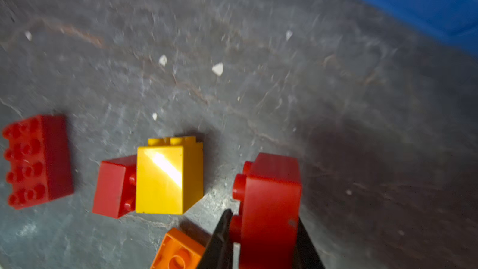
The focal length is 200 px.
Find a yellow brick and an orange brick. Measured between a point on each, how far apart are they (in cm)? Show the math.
Yellow brick: at (169, 162), depth ≈ 12.6 cm
Orange brick: at (179, 253), depth ≈ 14.1 cm
Difference across the image ≈ 6.3 cm
Depth difference = 14.1 − 12.6 = 1.5 cm
Total distance = √(difference across the image² + depth difference²) = √(6.3² + 1.5²) = 6.5 cm
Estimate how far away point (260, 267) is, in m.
0.070
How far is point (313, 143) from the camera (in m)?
0.145
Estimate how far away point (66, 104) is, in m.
0.179
